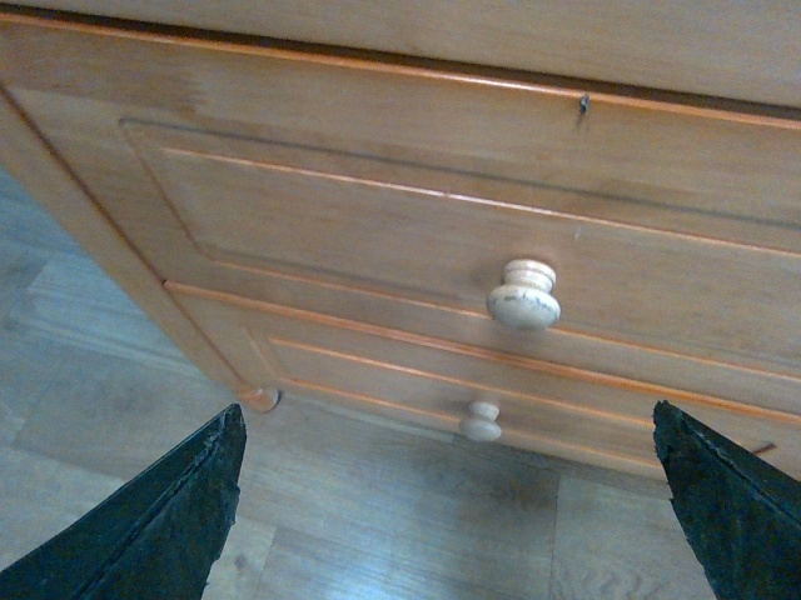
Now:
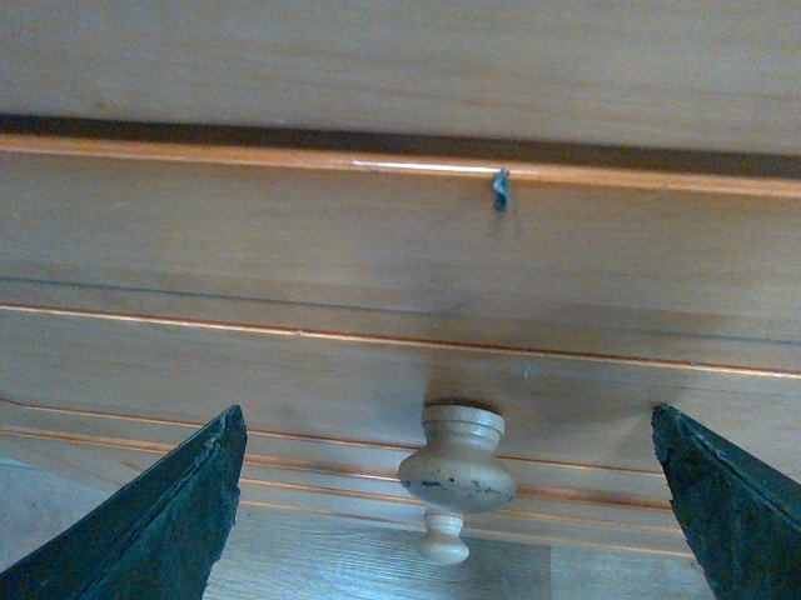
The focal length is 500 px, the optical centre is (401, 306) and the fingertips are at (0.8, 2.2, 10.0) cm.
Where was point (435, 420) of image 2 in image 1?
[513, 269]
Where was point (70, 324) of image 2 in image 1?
[306, 179]
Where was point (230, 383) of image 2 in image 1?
[384, 236]
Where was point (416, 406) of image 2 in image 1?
[498, 264]
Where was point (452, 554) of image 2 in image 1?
[488, 430]
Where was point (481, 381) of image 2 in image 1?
[546, 241]
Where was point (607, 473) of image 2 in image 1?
[619, 347]
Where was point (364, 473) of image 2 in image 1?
[439, 343]
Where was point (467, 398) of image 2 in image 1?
[535, 255]
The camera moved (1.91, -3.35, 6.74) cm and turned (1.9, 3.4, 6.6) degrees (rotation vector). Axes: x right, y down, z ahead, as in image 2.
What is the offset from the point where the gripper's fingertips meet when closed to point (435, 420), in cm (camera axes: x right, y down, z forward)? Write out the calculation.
Match in image 1: (513, 269)
Lens distortion: small
With the camera's turn undone = (513, 269) rotated by (-1.9, -3.4, -6.6) degrees = (478, 275)
Parallax in y = 275 - 420 = -145 px
Pixels from centre = 275 - 306 = -31 px
Depth = (focal length * move down - pixels from centre * move ahead) / parallax = (500 * (-3.35) - (-31) * 6.74) / (-145) = (-1675 - (-208.94)) / (-145) = -1466.06 / (-145) = 10.1 cm
Right of the camera = (x - centre x) * depth / focal length = (435 - 401) * 10.1 / 500 = 0.7 cm
Down from the camera = (y - centre y) * depth / focal length = (420 - 306) * 10.1 / 500 = 2.3 cm
Offset = (right, down, depth) - fingertips = (0.7, 2.3, 10.1) - (0.8, 2.2, 10.0) = (-0.1, 0.1, 0.1) cm
Is that point where the fingertips would close? yes
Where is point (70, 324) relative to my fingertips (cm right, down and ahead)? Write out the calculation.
Match in image 1: (306, 179)
Lens distortion: small
With the camera's turn undone = (306, 179) rotated by (-1.9, -3.4, -6.6) degrees = (263, 208)
Parallax in x = 263 - 70 = 193 px
Pixels from centre = 263 - 401 = -138 px
Depth = (focal length * move right - pixels from centre * move ahead) / parallax = (500 * 1.91 - (-138) * 6.74) / 193 = (955 - (-930.12)) / 193 = 1885.12 / 193 = 9.8 cm
Right of the camera = (x - centre x) * depth / focal length = (70 - 401) * 9.8 / 500 = -6.5 cm
Down from the camera = (y - centre y) * depth / focal length = (324 - 306) * 9.8 / 500 = 0.4 cm
Offset = (right, down, depth) - fingertips = (-6.5, 0.4, 9.8) - (0.8, 2.2, 10.0) = (-7.3, -1.8, -0.2) cm
Is that point where the fingertips would close? no
